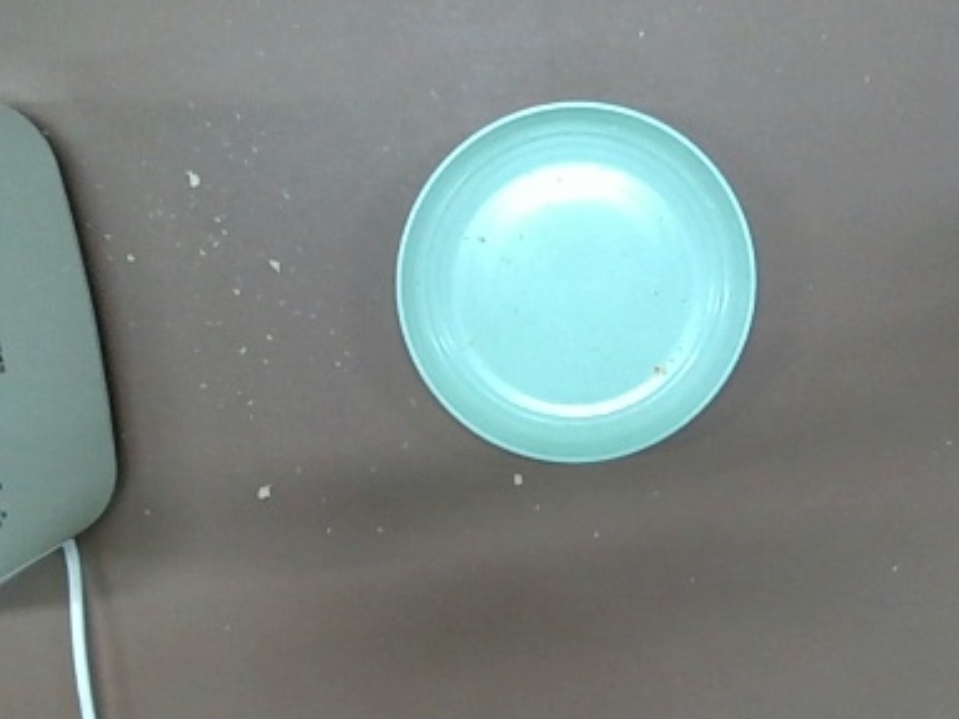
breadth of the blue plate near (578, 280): 19.7 centimetres
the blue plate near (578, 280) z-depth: 55.1 centimetres
